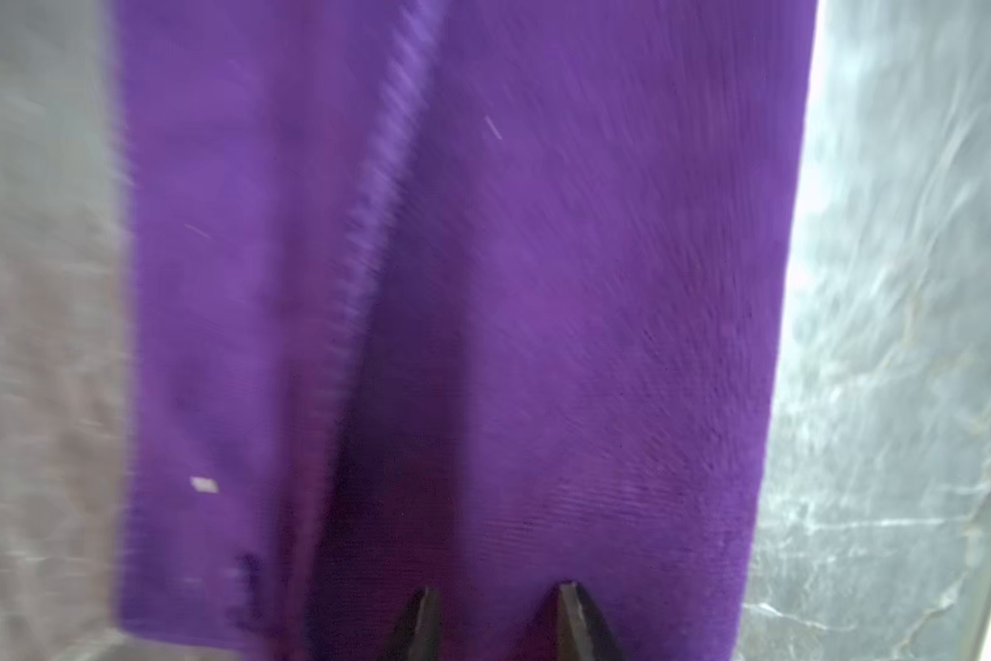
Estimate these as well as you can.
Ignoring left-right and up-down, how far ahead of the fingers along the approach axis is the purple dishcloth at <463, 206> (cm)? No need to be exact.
Looks like 3 centimeters.
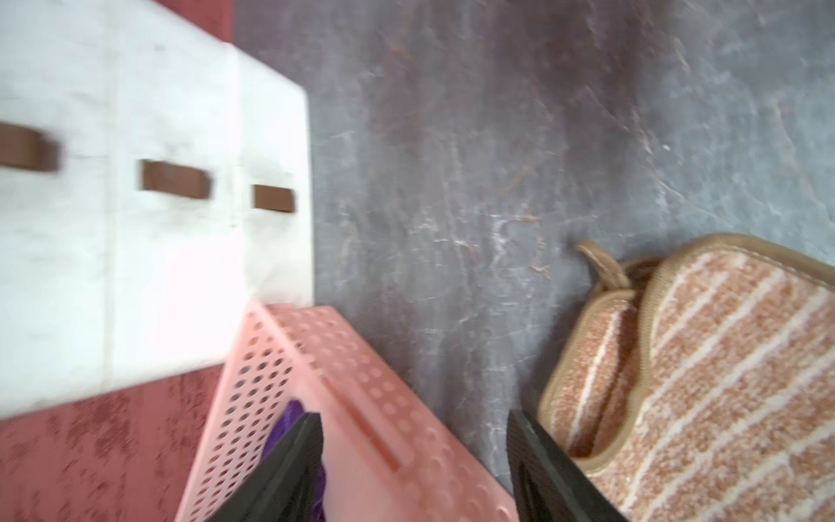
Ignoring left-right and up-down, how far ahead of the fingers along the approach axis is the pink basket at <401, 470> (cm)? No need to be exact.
Looks like 3 centimeters.
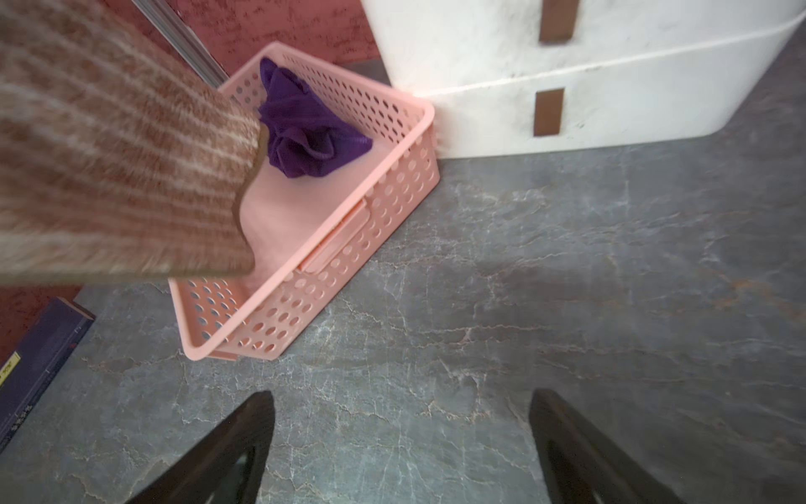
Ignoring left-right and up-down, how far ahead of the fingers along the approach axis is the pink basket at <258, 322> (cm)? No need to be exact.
Looks like 12 centimeters.
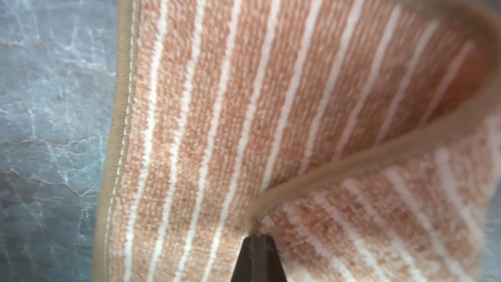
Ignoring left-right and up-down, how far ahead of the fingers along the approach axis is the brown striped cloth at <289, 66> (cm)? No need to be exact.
Looks like 2 centimeters.
